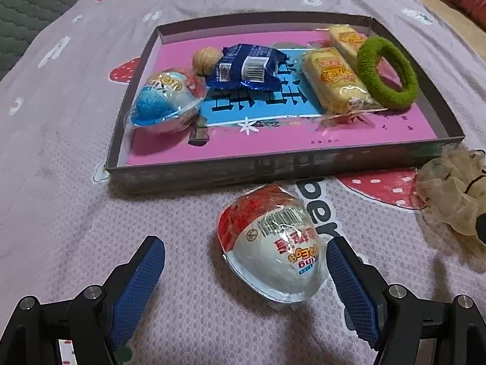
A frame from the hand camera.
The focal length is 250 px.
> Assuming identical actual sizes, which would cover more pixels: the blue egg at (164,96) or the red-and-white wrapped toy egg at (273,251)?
The red-and-white wrapped toy egg
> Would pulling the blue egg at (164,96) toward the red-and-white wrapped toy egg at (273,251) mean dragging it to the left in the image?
No
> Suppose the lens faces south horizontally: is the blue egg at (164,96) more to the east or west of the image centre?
East
